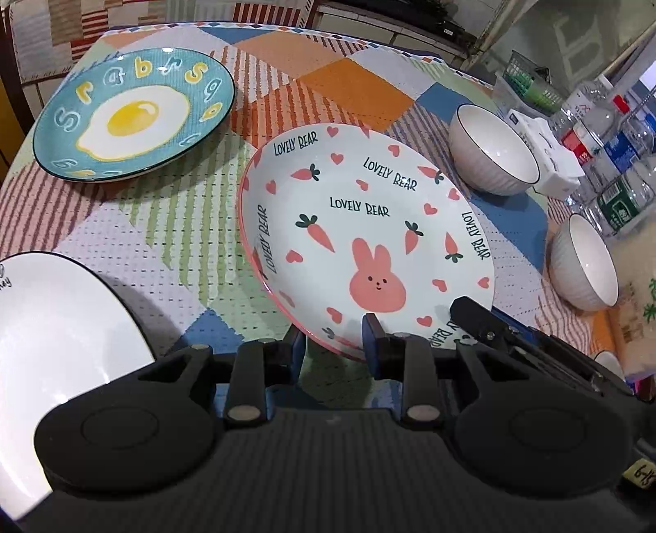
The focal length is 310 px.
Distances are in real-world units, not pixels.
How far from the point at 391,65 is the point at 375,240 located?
0.349 metres

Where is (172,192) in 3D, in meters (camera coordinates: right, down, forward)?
(-0.121, -0.046, 0.208)

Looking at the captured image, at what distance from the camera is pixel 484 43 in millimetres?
899

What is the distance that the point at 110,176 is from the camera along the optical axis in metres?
0.172

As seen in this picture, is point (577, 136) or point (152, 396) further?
point (577, 136)

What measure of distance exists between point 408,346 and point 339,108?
0.951ft

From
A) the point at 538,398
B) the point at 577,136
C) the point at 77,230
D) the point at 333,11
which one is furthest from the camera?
the point at 333,11

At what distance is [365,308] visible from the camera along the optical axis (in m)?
0.203

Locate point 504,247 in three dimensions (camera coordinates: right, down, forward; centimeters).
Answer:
(18.3, -0.5, 28.9)

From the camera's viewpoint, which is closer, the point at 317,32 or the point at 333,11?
the point at 317,32

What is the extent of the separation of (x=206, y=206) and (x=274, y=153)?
63mm

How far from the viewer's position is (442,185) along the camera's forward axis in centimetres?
24.7

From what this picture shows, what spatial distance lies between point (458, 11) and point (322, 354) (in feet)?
5.736

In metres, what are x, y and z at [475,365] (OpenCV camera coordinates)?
(0.043, 0.034, 0.080)

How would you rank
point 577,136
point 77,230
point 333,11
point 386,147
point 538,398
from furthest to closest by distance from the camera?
point 333,11, point 577,136, point 386,147, point 77,230, point 538,398

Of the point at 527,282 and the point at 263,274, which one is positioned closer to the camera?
the point at 263,274

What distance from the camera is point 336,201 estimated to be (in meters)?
0.237

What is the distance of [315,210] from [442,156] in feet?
0.628

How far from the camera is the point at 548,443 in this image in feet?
0.135

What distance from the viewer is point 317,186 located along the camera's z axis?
0.777ft

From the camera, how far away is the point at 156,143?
8.49 inches

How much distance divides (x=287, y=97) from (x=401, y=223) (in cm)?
18.6

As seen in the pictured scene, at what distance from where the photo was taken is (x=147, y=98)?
0.773ft
